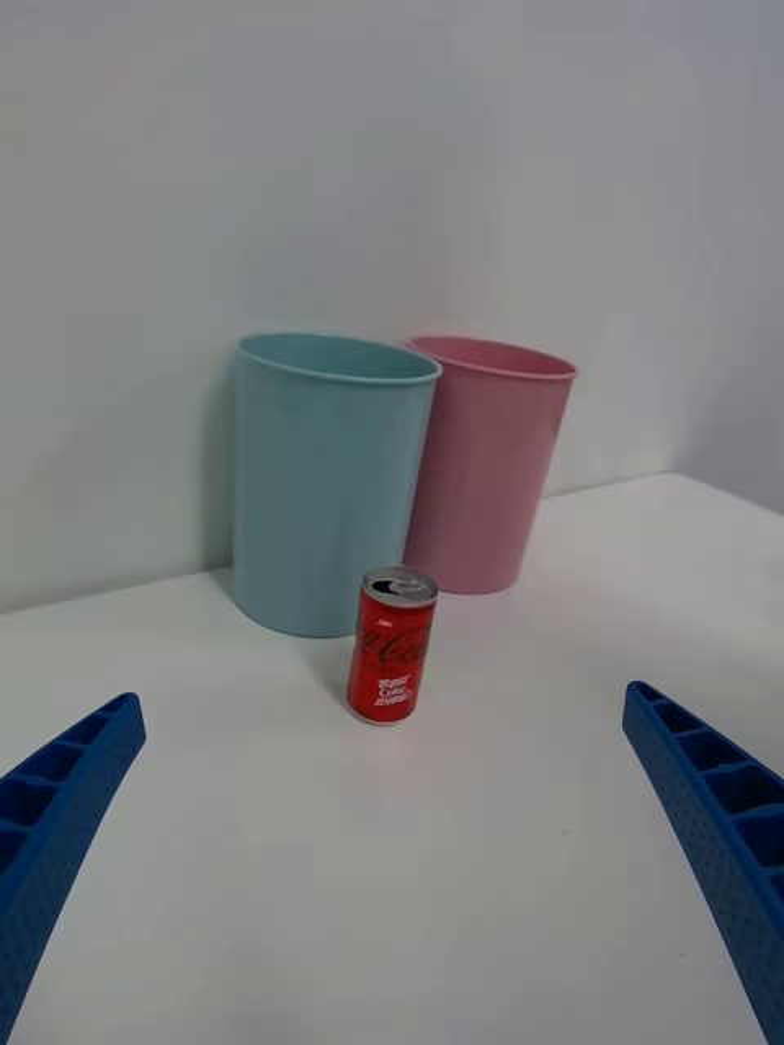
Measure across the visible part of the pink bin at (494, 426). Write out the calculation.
Physical size ≈ 26.3 cm
Endpoints: (485, 592), (494, 342)
Size in pixels = √((494 − 485)² + (592 − 342)²) = 250 px
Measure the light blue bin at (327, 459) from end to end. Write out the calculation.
Physical size ≈ 26.8 cm
Endpoints: (293, 632), (342, 339)
Size in pixels = √((342 − 293)² + (632 − 339)²) = 297 px
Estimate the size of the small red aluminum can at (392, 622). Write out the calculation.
Physical size ≈ 11.0 cm
Endpoints: (374, 722), (403, 568)
Size in pixels = √((403 − 374)² + (722 − 568)²) = 157 px
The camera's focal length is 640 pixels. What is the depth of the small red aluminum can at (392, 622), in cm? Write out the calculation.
Depth = focal length × physical size / size in pixels = 640 × 11.0 / 157 = 44.8 cm
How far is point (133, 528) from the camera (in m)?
0.560
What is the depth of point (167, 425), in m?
0.537
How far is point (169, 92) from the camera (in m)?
0.439
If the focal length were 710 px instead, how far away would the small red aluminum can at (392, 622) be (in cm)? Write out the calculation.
Depth = focal length × physical size / size in pixels = 710 × 11.0 / 157 = 49.7 cm
